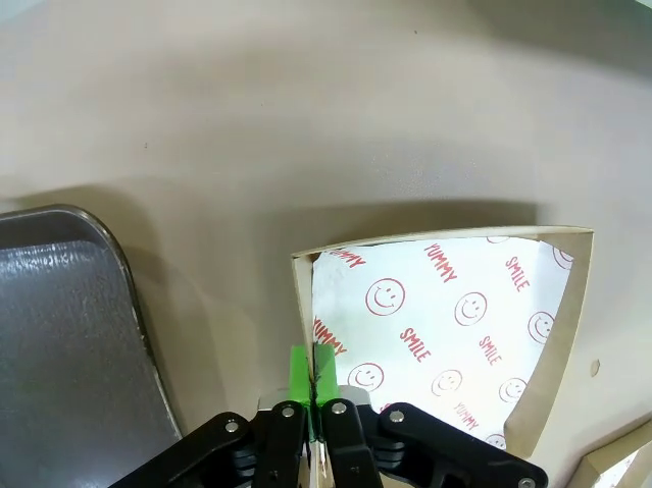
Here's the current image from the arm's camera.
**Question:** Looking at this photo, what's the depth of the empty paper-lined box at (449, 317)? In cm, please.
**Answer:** 17.3 centimeters

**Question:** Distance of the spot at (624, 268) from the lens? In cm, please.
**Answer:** 18.1 centimeters

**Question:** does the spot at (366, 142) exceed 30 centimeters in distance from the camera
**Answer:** no

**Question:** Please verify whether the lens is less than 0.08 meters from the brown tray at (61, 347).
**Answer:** no

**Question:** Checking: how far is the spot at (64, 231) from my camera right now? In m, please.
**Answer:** 0.135 meters

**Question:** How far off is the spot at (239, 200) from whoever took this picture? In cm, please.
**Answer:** 15.1 centimeters

